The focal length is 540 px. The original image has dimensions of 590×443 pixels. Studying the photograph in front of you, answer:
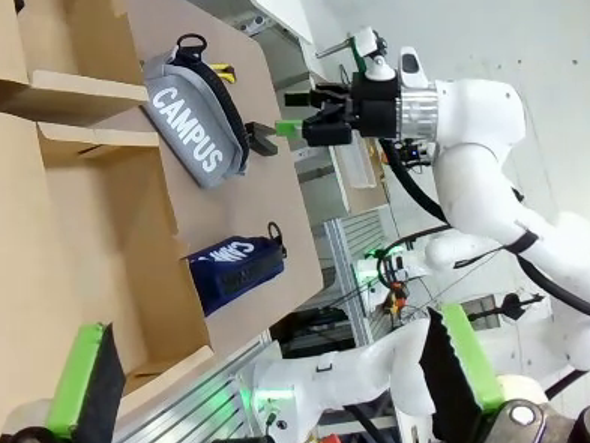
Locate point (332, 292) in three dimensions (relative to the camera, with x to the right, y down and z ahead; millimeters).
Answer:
(149, 277, 2123)

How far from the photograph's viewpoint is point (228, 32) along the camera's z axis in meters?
1.062

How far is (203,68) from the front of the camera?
27.89 inches

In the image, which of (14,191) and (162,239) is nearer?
(14,191)

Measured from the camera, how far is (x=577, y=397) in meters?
3.079

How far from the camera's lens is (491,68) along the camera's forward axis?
3.326m

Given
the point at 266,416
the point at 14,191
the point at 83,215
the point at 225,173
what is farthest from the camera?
the point at 266,416

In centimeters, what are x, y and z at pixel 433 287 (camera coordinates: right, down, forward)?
(81.1, 39.0, 311.7)

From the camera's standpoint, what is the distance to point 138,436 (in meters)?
0.745

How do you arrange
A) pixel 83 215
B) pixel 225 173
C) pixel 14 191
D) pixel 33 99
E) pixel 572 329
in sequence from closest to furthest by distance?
pixel 14 191
pixel 33 99
pixel 83 215
pixel 572 329
pixel 225 173

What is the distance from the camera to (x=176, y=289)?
571 millimetres

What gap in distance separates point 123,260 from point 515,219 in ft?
1.583

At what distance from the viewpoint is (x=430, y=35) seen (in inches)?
135.84

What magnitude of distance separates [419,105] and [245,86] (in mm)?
466

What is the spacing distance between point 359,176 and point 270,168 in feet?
3.554

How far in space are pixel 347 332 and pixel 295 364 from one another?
1370mm

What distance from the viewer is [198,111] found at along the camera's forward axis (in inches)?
30.03

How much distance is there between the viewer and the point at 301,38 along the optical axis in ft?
5.689

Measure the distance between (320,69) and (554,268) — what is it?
5.157ft

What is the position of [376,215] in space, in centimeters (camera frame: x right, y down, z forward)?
(40.9, -2.8, 272.4)

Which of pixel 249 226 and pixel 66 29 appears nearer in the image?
pixel 66 29

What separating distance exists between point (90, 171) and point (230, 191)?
34.6cm

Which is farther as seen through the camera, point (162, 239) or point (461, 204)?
point (461, 204)
